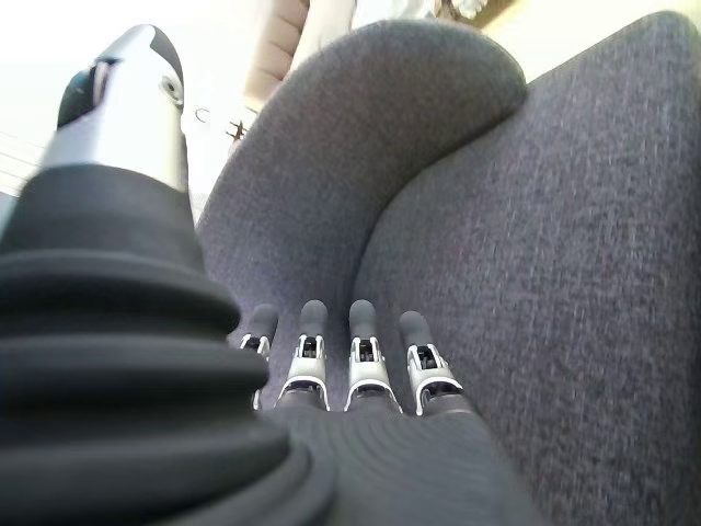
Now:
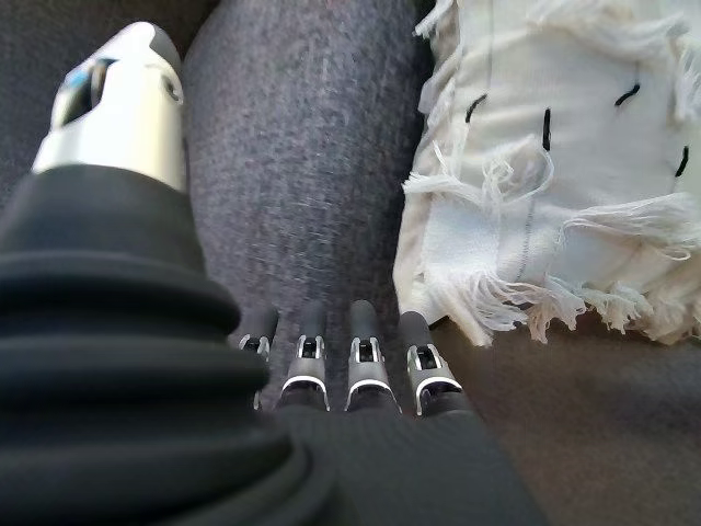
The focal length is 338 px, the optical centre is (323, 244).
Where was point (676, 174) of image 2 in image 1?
out of view
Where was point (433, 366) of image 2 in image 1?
on the gripper
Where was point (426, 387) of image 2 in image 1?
on the gripper
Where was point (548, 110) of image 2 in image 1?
out of view
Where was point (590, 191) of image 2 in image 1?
out of view
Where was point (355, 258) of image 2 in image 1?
[684, 416]
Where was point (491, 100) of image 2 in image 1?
out of view
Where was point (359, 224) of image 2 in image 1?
[687, 381]
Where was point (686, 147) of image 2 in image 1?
out of view
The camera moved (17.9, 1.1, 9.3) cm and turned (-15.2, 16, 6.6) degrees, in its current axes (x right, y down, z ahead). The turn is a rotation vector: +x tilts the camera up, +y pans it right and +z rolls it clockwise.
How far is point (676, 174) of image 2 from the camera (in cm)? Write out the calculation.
Match in image 1: out of view, so can't triangulate
Depth ≈ 19.2 cm
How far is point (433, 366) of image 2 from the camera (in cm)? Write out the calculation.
Match in image 1: it moves with the camera, so can't triangulate
Depth ≈ 12.1 cm
